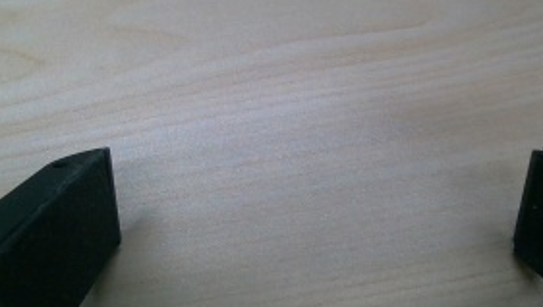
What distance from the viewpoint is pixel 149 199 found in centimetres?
10.4

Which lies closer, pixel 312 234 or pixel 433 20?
pixel 312 234

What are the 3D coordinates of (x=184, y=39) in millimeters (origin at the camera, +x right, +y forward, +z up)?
(-26, 126, 34)

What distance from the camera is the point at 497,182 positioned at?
0.103m

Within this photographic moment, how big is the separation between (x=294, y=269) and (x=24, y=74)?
0.095 m

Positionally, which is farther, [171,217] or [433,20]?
[433,20]

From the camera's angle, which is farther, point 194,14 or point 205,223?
point 194,14

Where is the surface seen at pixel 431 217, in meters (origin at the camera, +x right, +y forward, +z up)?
(0.038, 0.100, -0.015)

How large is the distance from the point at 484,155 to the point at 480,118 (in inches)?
0.43

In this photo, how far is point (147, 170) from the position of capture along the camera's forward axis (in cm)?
10.7

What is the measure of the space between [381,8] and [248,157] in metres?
0.065

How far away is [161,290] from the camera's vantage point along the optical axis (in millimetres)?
95

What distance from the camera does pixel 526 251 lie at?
3.60 inches

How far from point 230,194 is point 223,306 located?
26mm

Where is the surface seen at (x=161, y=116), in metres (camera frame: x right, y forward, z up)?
(-0.030, 0.114, 0.010)

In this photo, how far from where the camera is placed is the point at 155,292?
0.094 meters

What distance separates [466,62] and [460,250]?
0.055m

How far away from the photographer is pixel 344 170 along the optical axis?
4.16 inches

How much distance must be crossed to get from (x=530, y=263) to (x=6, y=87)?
14.2 centimetres

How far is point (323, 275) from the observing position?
0.311 feet

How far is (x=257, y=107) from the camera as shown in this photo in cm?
11.4
